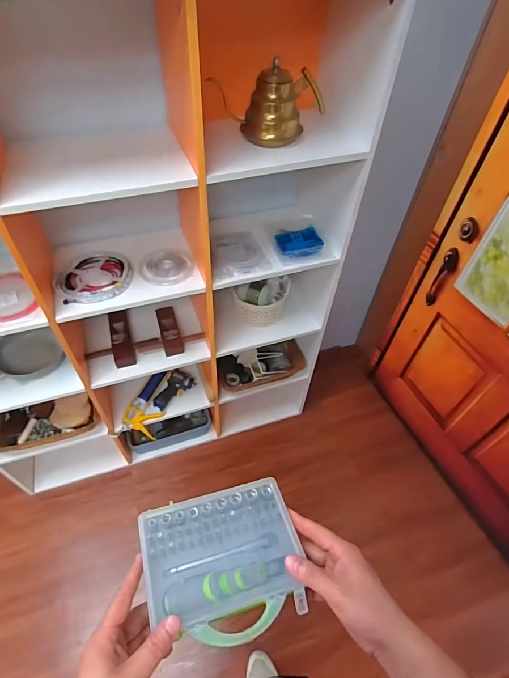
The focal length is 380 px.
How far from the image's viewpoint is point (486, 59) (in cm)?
104.4

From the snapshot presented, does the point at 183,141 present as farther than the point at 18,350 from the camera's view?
No

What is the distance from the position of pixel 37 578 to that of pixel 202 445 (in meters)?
0.813

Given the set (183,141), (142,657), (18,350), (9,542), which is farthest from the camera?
(9,542)

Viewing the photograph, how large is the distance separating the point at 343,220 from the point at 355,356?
3.516 feet

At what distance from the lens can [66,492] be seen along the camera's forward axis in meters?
1.564

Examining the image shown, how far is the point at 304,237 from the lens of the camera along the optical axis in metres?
1.140

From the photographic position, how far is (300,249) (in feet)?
3.672

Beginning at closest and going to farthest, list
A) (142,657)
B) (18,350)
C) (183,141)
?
(142,657) → (183,141) → (18,350)

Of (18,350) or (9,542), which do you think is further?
(9,542)

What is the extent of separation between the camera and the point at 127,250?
1.087m

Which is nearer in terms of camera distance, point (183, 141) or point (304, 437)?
point (183, 141)

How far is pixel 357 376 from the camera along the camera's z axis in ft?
6.312

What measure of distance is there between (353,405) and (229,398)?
69.5 centimetres

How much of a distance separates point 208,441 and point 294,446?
394mm

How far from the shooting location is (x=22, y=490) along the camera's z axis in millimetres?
1511

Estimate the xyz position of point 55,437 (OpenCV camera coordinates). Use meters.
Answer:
(-0.712, 0.352, 1.314)

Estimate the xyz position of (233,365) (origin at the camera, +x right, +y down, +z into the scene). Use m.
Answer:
(-0.088, 0.110, 1.550)

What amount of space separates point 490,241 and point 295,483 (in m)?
1.158

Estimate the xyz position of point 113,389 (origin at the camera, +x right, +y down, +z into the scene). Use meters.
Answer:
(-0.535, 0.191, 1.404)

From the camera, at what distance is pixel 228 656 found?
3.970 feet

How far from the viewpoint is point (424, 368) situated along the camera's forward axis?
1579 mm

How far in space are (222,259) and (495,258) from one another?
0.802 meters
